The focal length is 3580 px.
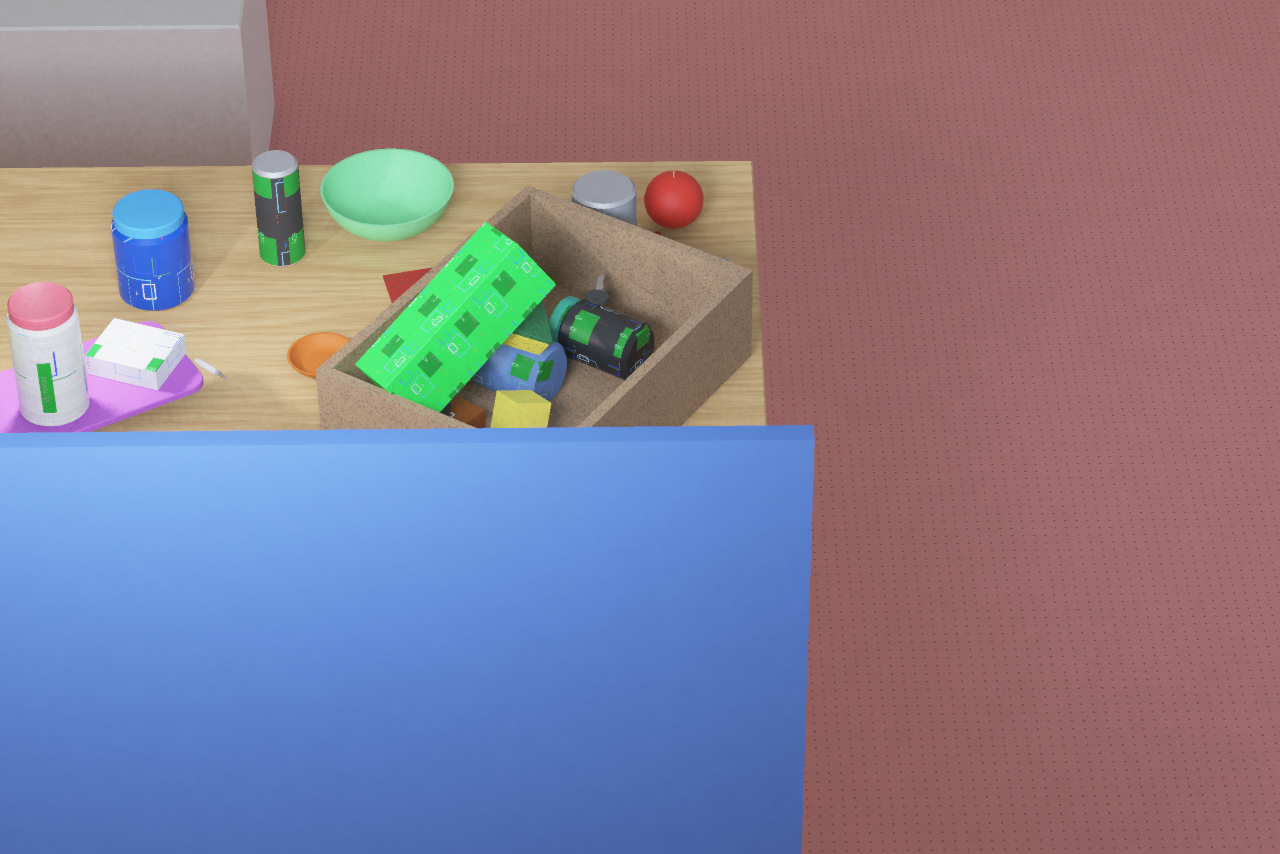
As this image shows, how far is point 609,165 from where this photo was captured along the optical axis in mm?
4306

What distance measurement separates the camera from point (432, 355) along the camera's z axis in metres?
3.784

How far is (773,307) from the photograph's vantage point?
526.6 centimetres

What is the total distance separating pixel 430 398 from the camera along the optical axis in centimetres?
380.4

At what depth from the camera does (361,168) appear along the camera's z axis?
13.926 ft

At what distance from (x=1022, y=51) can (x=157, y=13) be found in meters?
1.440

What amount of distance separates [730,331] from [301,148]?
1789 millimetres

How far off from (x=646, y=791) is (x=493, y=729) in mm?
163

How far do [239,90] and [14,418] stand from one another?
5.228 ft

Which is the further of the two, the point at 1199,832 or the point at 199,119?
the point at 199,119

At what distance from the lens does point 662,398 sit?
3.856 m

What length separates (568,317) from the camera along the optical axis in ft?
13.013

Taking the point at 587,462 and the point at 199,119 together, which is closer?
the point at 587,462

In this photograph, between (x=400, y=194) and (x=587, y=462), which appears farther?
(x=400, y=194)

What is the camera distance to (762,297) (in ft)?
17.339

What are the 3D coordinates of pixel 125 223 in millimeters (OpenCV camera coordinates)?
(-578, -229, 4024)

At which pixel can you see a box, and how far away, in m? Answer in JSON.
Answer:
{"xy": [457, 321], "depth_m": 3.784}

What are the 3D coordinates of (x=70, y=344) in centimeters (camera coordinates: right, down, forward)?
(-58.3, -8.5, 366.8)

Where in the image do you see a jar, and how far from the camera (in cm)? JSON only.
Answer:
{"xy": [601, 336], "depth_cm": 394.6}
